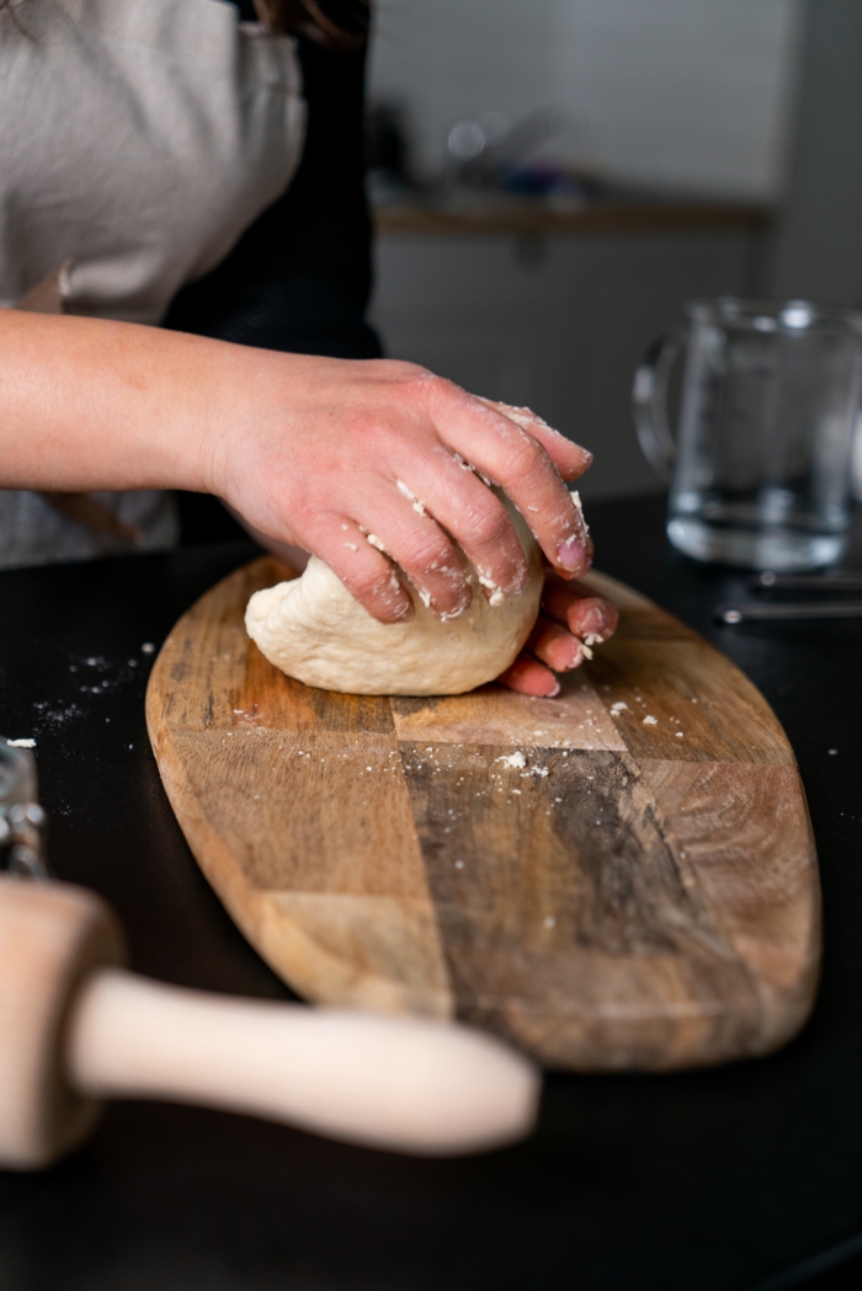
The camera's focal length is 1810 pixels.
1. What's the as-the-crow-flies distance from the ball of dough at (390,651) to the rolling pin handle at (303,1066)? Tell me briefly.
Best guess: 11 inches.
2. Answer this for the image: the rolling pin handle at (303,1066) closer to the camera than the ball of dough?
yes
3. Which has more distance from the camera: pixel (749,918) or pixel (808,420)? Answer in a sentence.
My answer is pixel (808,420).
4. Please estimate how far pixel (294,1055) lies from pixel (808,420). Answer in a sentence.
I get 24 inches.
